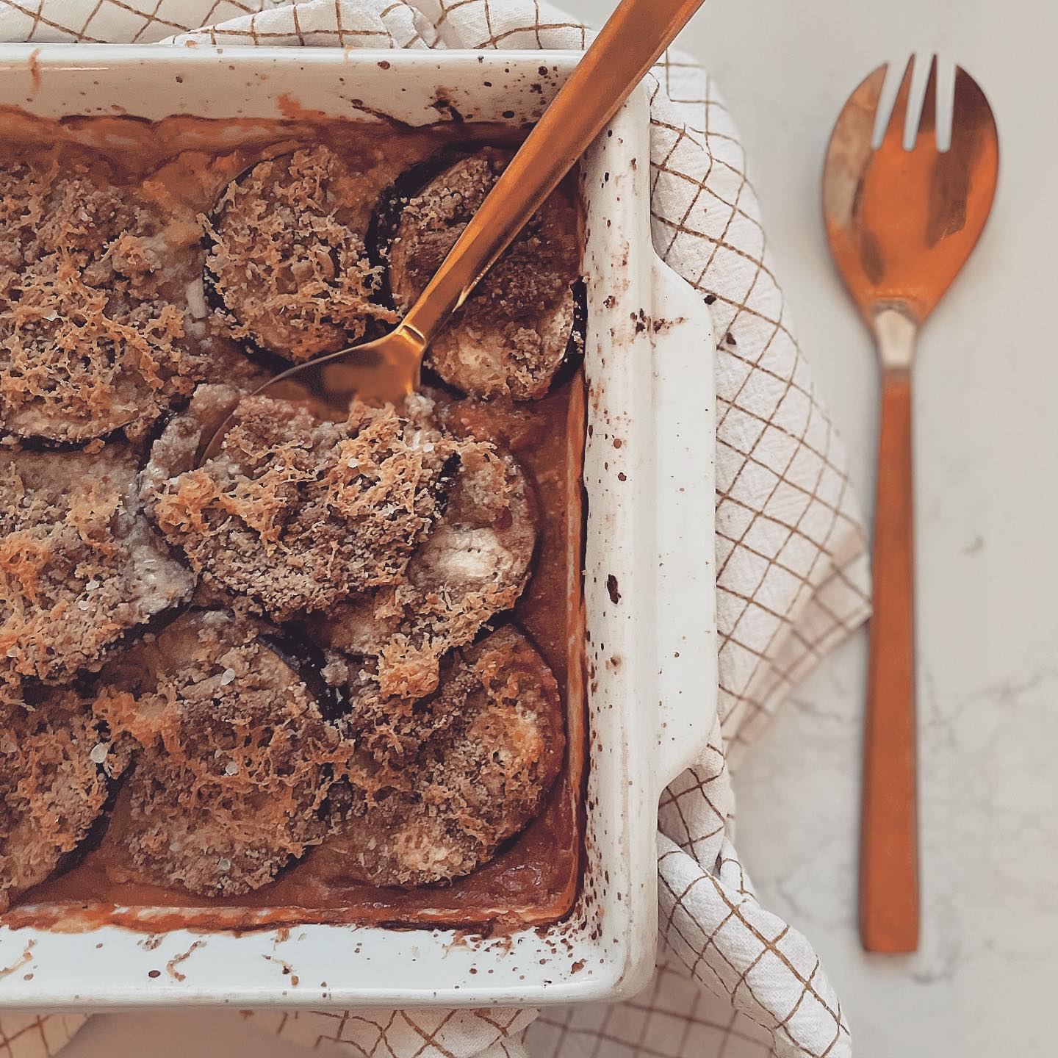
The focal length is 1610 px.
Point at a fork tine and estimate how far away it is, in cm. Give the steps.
Position in the image: (901, 107)
Opposite edges: (894, 145), (912, 55)
Size in pixels = sqrt((912 - 894)**2 + (145 - 55)**2) = 92 px
Actual size ~ 2.6 cm
Depth = focal length * actual size / size in pixels = 1610 * 2.6 / 92 = 45.5 cm
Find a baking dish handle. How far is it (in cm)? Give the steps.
Position in the image: (685, 521)
Opposite edges: (663, 262), (685, 766)
Size in pixels = sqrt((685 - 663)**2 + (766 - 262)**2) = 504 px
Actual size ~ 12.5 cm
Depth = focal length * actual size / size in pixels = 1610 * 12.5 / 504 = 39.9 cm
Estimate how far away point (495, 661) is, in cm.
40.8
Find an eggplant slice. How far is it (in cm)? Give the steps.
Position in the image: (300, 498)
Opposite edges: (151, 511), (447, 483)
Size in pixels = sqrt((447 - 151)**2 + (511 - 483)**2) = 297 px
Actual size ~ 7.5 cm
Depth = focal length * actual size / size in pixels = 1610 * 7.5 / 297 = 40.7 cm
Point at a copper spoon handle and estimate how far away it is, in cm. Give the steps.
Position in the image: (890, 697)
Opposite edges: (886, 951), (898, 367)
Size in pixels = sqrt((898 - 886)**2 + (951 - 367)**2) = 584 px
Actual size ~ 16.7 cm
Depth = focal length * actual size / size in pixels = 1610 * 16.7 / 584 = 46.0 cm
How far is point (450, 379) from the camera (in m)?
0.416
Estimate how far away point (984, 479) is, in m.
0.475
